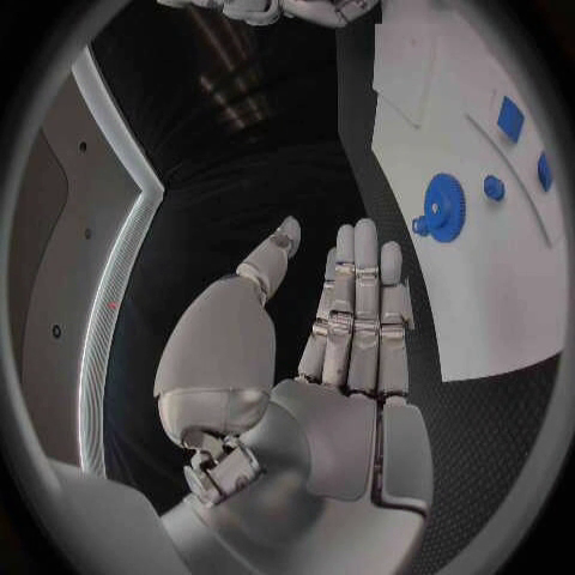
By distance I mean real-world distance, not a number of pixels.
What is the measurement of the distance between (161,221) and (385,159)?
1.657 metres

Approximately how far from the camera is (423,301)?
181 millimetres

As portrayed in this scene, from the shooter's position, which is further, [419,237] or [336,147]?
[336,147]

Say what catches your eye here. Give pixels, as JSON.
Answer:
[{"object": "gear", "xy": [442, 223]}, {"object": "board", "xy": [478, 325]}]

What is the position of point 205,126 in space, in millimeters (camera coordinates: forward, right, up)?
(925, -645, 996)

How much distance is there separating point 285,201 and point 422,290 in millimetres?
900

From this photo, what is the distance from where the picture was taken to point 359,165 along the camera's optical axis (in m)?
0.410

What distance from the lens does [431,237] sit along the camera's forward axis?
0.493 feet

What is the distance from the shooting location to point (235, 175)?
1110mm

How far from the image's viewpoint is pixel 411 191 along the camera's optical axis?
0.619 feet

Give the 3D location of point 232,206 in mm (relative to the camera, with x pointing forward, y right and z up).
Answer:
(1018, -380, 440)

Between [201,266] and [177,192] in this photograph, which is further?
[177,192]

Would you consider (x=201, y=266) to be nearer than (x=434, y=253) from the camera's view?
No

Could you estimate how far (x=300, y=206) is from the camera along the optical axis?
92.2 centimetres

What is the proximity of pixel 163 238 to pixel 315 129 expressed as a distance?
140.2cm

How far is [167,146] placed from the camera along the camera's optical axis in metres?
0.956

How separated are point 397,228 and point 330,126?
1.183 metres

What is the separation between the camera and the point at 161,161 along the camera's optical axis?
1.035 m
